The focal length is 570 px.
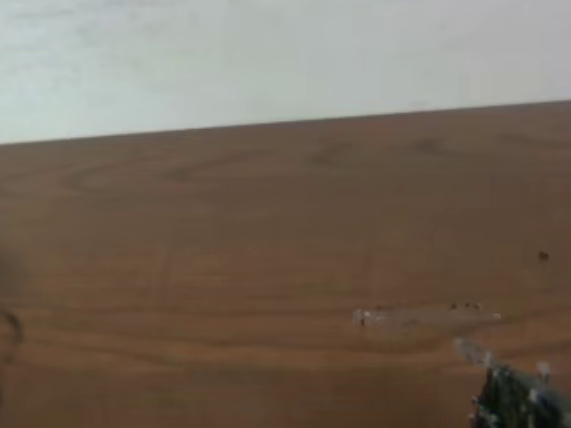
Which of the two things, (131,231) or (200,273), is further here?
(131,231)

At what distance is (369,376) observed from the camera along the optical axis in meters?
0.313

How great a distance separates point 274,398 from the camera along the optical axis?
301 millimetres

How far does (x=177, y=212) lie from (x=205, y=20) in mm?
198

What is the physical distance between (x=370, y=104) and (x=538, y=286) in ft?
0.874

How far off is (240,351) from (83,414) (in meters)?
0.094

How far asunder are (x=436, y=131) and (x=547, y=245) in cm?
18.3

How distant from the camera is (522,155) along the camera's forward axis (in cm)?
50.7

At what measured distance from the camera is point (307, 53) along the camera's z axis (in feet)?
1.818

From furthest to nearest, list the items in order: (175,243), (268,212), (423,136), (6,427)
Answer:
1. (423,136)
2. (268,212)
3. (175,243)
4. (6,427)

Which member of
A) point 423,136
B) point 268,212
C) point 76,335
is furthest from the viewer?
point 423,136

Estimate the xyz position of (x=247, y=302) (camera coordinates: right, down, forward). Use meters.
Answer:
(-0.025, 0.056, 0.365)

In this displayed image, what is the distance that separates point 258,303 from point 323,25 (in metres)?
0.294

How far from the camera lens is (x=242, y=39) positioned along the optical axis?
546 mm

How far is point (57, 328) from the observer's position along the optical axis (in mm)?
349

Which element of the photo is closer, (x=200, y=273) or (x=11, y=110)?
(x=200, y=273)

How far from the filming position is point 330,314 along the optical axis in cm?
35.4

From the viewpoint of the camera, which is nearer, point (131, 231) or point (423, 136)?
point (131, 231)

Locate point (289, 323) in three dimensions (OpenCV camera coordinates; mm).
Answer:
(1, 65, 348)

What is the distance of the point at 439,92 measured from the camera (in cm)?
57.5

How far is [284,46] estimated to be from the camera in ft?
1.807

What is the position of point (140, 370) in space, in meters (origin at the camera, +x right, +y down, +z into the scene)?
(-0.083, 0.090, 0.318)

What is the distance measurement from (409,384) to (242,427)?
0.088m
